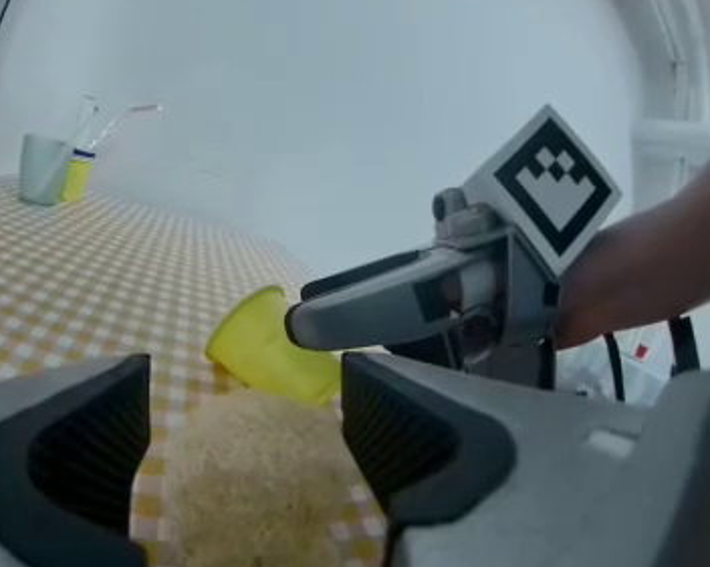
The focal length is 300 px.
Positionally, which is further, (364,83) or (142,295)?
(364,83)

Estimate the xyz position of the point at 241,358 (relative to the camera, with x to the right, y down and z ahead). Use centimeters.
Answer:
(-7.3, 5.3, 19.6)

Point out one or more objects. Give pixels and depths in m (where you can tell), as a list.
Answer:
- sponge [255,479]
- cup [271,346]: 0.199 m

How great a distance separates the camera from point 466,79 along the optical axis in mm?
853

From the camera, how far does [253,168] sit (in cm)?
64.8

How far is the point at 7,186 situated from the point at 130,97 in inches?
13.10

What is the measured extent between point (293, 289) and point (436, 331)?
31.2cm

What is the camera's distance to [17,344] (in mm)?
114

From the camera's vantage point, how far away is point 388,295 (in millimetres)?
166

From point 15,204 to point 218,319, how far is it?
1.120 feet

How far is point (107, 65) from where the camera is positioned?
382 mm

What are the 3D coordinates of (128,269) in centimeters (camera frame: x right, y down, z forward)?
(-24.0, -0.5, 26.7)

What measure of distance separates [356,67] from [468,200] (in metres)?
0.688

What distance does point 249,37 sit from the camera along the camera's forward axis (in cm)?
51.9

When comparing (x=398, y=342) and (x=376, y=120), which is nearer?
(x=398, y=342)

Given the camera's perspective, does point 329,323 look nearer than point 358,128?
Yes

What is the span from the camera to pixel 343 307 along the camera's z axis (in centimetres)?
16.9

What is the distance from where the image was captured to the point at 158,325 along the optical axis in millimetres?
218
